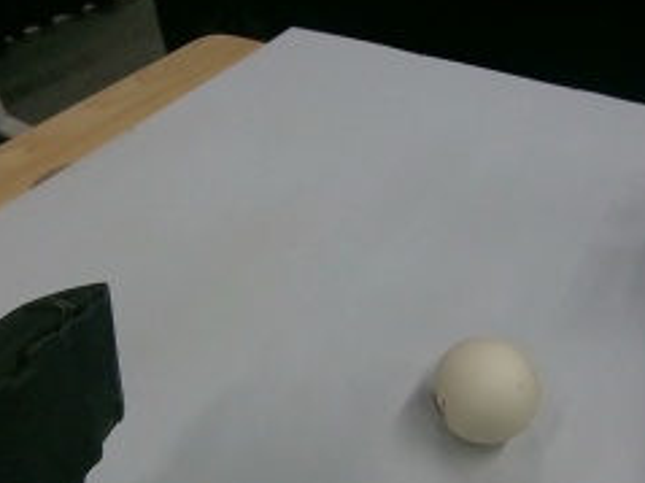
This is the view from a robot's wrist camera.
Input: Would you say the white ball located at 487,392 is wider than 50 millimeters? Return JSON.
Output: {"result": false}
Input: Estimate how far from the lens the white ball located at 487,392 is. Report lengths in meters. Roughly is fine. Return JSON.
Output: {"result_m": 0.20}
